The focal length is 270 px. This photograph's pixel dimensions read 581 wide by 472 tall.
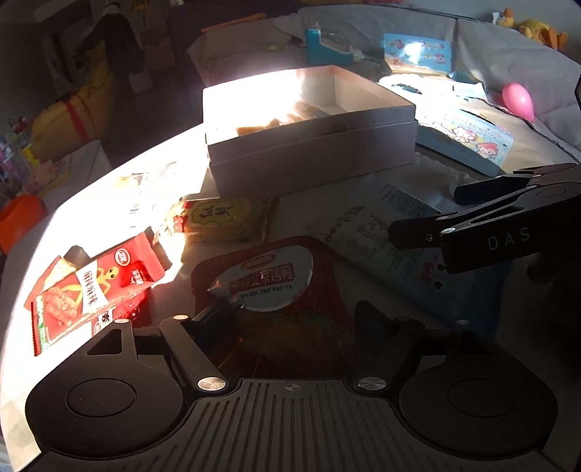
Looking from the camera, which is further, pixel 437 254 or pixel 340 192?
pixel 340 192

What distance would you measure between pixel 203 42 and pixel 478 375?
1.80 meters

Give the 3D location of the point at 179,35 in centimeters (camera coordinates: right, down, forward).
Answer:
(-70.9, -130.0, 124.5)

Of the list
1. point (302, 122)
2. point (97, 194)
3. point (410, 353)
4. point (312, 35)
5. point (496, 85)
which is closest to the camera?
point (410, 353)

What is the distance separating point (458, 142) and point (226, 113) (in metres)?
0.43

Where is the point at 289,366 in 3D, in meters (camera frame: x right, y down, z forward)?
(-0.001, 0.065, 0.130)

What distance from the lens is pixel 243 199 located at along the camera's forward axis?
0.22 metres

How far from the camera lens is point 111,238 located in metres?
0.23

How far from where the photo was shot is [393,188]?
0.708 ft

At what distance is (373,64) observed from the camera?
0.85 m

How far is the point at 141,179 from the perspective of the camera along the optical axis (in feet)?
0.99

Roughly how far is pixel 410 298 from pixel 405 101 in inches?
7.49

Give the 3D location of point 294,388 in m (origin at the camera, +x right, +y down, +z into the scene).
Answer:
(0.001, 0.037, 0.060)

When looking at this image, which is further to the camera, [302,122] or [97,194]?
[97,194]

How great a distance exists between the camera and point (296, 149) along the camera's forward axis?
0.709ft

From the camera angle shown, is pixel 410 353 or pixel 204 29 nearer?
pixel 410 353

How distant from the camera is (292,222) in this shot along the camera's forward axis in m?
0.22

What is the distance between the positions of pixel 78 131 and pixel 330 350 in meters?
1.82

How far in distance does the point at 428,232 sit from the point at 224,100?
0.32m

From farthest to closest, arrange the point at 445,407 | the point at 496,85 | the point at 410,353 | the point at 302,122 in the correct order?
the point at 496,85 → the point at 302,122 → the point at 410,353 → the point at 445,407

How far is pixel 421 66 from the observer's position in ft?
2.53

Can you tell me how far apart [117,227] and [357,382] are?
277 mm

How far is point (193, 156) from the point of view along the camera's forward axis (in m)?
0.32
